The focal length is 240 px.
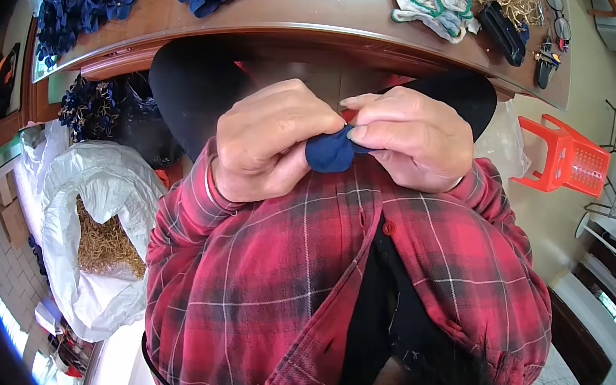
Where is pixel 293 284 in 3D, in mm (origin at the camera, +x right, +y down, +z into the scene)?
(-11, 61, 148)

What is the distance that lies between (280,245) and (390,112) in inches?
4.52

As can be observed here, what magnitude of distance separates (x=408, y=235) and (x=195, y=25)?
32.3 centimetres

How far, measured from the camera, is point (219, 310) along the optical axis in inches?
5.87

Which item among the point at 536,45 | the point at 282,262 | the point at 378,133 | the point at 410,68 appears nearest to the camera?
the point at 378,133

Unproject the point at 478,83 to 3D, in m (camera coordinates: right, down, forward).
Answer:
(0.338, -0.214, 0.345)

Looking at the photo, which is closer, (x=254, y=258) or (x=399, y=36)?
(x=254, y=258)

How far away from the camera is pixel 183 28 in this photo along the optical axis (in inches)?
8.29

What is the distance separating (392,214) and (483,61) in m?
0.309

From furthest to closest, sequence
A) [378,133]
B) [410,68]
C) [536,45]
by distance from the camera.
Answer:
[410,68] > [536,45] > [378,133]

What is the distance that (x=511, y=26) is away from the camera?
0.627ft

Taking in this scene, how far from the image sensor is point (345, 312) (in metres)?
0.119

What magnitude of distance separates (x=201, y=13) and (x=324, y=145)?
23.6cm

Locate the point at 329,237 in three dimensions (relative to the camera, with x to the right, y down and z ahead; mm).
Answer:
(14, 31, 158)

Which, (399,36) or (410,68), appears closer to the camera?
(399,36)

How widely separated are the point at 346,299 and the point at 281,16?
29.3 cm

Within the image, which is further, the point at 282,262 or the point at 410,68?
the point at 410,68

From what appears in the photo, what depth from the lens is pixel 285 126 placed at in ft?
0.433

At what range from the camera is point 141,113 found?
595mm

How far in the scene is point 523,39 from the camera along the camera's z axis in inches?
8.33

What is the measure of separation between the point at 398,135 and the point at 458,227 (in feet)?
0.317

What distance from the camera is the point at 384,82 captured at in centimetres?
72.4

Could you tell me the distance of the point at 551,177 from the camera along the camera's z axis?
2.162 ft
